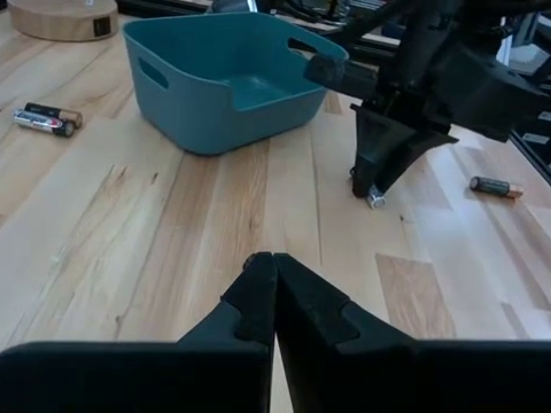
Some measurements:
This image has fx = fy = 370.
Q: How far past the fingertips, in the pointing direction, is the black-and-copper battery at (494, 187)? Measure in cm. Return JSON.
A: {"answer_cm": 25.4}
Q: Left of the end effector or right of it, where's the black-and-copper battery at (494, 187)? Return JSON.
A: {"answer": "right"}
